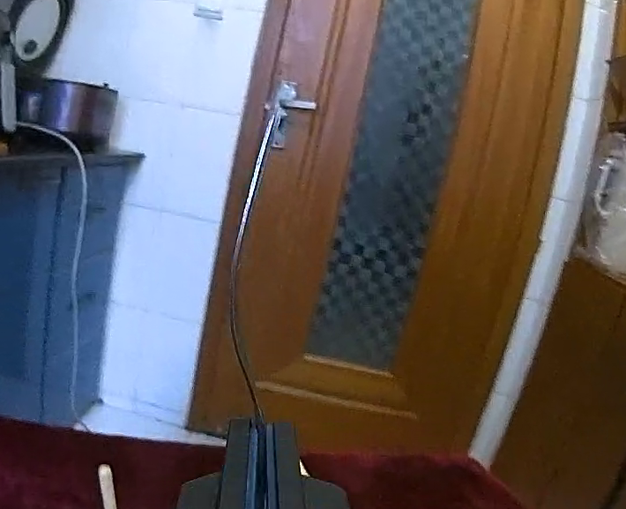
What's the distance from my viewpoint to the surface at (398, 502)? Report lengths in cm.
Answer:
Around 46.2 cm.
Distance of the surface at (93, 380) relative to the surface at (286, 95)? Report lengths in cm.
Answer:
~99.0 cm
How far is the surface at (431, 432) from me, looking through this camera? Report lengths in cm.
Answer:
154.1 cm or so.
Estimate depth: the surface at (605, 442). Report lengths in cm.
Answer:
Roughly 93.1 cm from the viewpoint.
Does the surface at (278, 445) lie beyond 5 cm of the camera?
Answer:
Yes.
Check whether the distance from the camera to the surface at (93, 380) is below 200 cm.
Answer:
Yes.
